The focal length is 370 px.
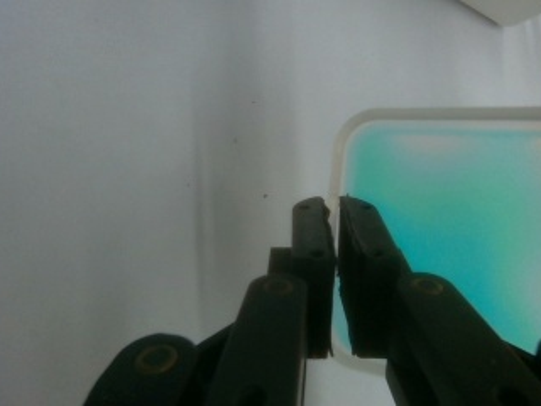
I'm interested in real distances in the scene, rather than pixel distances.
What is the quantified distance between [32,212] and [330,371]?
139 millimetres

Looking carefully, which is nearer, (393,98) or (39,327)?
(39,327)

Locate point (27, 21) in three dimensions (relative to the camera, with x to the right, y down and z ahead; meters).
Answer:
(-0.077, -0.058, 0.123)

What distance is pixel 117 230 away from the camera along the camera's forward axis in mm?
133

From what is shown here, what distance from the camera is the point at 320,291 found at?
0.078 m

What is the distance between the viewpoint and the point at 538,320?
9.8cm

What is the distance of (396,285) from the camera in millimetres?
69

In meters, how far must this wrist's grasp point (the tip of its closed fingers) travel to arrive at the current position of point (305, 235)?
0.026

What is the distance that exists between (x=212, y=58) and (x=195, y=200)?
6.0cm

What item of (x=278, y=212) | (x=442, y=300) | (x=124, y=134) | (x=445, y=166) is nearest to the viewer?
(x=442, y=300)

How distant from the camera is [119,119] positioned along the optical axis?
13.5cm

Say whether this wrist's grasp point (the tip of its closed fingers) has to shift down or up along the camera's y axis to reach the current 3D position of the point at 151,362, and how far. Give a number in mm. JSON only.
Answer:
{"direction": "down", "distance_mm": 17}

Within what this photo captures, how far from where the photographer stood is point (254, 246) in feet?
0.522

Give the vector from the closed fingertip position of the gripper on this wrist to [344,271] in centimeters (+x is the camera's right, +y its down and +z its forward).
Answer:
(0.0, 1.0, -2.4)

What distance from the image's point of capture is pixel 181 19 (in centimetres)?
15.0

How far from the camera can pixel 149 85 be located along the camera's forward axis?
142 mm

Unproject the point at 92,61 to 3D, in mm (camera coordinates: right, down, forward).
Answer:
(-62, -49, 132)

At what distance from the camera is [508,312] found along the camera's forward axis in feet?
0.333

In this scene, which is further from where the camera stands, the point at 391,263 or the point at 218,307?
the point at 218,307

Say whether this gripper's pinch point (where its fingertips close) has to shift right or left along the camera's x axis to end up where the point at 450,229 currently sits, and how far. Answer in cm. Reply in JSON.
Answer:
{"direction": "right", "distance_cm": 3.9}

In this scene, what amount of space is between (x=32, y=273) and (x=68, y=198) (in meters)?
0.025

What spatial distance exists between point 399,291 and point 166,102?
4.51 inches

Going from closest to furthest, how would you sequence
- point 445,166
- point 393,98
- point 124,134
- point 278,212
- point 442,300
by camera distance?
point 442,300 → point 445,166 → point 124,134 → point 278,212 → point 393,98

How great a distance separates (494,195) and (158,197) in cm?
11.4

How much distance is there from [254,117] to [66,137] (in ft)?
0.239

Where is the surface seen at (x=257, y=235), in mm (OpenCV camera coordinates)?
(-5, 14, 161)

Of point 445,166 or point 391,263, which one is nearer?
point 391,263
